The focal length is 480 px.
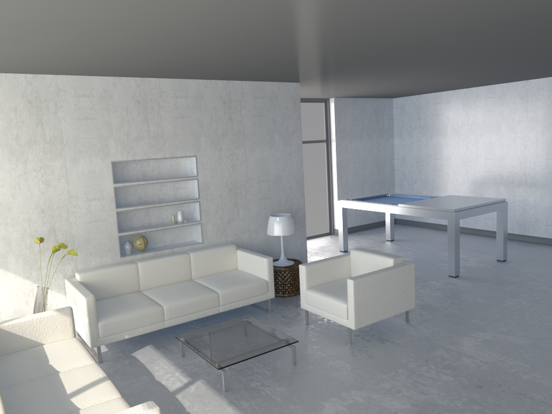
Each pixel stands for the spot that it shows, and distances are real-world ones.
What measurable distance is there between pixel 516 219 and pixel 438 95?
2536 mm

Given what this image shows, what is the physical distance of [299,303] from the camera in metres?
5.29

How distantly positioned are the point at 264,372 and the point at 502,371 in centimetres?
178

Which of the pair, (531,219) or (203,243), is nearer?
(203,243)

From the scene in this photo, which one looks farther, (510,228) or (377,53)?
(510,228)

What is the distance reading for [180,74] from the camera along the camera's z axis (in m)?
4.81

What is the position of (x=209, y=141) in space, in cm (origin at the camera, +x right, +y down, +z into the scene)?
(-74, -74, 537)

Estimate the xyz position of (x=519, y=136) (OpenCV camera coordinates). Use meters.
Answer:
(3.79, -1.09, 7.42)

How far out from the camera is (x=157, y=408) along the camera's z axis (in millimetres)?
2220

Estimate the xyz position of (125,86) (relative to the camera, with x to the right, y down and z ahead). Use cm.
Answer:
(-150, -121, 479)

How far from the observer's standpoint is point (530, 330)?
4245mm

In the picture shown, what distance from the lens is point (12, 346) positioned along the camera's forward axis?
347 cm

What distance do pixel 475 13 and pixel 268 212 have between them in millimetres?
3473

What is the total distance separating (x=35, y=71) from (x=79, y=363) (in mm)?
2549

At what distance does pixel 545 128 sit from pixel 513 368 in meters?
4.78

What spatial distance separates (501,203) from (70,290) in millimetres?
5316

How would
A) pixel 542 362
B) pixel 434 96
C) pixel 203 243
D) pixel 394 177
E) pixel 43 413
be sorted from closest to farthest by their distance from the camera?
1. pixel 43 413
2. pixel 542 362
3. pixel 203 243
4. pixel 434 96
5. pixel 394 177

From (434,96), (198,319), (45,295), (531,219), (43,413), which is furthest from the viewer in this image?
(434,96)

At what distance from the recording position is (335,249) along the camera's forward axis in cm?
776

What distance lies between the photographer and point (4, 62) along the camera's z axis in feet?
12.2

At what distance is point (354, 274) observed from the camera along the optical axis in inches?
191

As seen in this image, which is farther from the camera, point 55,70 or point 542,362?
point 55,70

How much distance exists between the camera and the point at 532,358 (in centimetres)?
374
